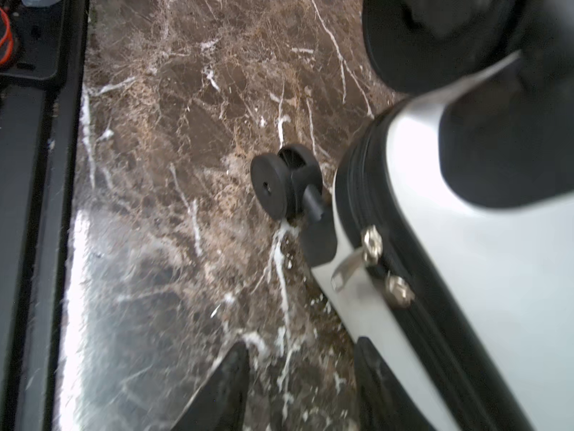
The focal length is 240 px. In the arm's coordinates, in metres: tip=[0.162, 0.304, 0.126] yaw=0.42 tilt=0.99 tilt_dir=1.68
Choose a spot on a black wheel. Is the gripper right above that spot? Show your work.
Black wheel: pixel (270, 172)
Where the gripper would land: (242, 345)
Error right in the picture ≈ 0.000 m
Error up in the picture ≈ 0.123 m
Picture right, in the arm's axes = (cos(yaw), sin(yaw)) = (cos(0.42), sin(0.42)) = (0.913, 0.408)
Picture up, in the arm's axes = (-sin(yaw), cos(yaw)) = (-0.408, 0.913)
Move = error right × picture right + error up × picture up = 0.000 × (0.913, 0.408) + 0.123 × (-0.408, 0.913) = (-0.050, 0.112) m
Target = tip + move = (0.162, 0.304) + (-0.050, 0.112) = (0.112, 0.416) m
Distance to move = √((-0.050)² + 0.112²) = 0.123 m
Lined up (within 0.02 m)? 0.123 ≥ 0.02, so no
